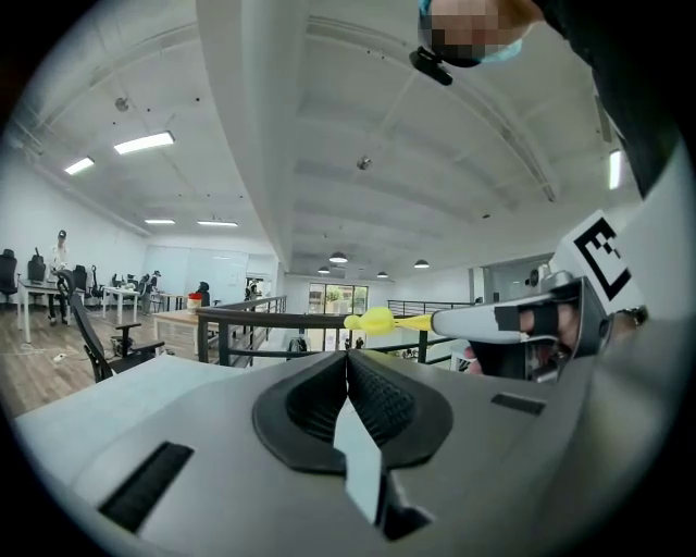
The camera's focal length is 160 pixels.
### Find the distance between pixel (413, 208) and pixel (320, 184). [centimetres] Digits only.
250.4

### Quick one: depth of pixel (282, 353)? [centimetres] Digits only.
87.4

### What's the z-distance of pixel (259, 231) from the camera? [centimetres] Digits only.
473.9

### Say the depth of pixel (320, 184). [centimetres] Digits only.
338.2

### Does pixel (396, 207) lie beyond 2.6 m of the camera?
yes

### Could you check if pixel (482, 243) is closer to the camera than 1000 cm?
yes

